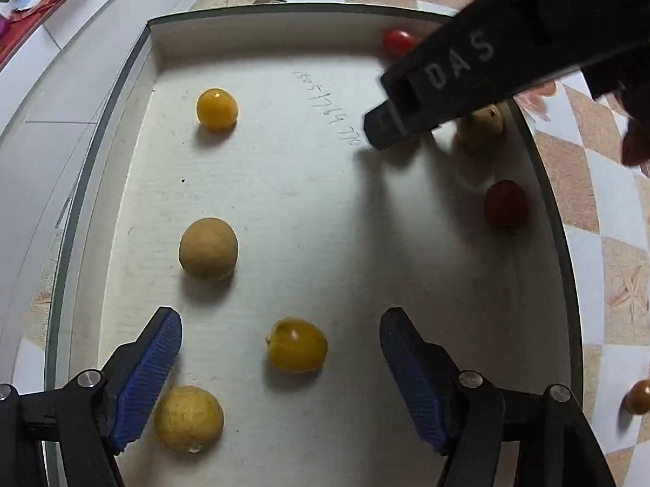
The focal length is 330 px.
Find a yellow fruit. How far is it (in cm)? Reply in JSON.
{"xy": [296, 345], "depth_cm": 11.0}
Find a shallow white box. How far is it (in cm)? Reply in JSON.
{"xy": [331, 34], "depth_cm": 18.4}
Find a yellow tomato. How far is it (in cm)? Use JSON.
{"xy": [216, 109], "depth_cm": 15.5}
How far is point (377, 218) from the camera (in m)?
0.14
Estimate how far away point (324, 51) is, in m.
0.19
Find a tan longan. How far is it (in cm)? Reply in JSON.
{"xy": [188, 418], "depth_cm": 9.7}
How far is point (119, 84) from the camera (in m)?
0.15
